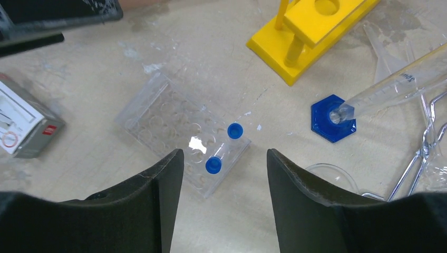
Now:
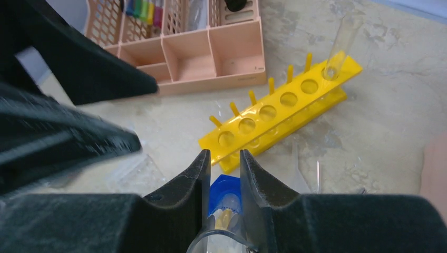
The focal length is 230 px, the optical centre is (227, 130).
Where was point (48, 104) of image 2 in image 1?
moved
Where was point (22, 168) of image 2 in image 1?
out of view
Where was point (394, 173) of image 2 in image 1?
out of view
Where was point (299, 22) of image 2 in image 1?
out of view
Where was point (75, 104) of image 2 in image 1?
out of view
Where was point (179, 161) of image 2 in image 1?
[220, 81]
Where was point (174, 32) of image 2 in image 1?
out of view
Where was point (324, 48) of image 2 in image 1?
out of view
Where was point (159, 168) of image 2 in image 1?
[193, 96]
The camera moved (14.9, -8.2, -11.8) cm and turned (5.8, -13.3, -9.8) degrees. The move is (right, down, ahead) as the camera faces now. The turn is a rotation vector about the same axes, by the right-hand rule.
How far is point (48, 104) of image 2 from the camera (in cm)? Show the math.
Same point in image 1: it moved, so can't triangulate
Estimated depth ≈ 11.2 cm
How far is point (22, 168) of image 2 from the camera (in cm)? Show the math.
Same point in image 1: out of view, so can't triangulate
Estimated depth ≈ 12.4 cm
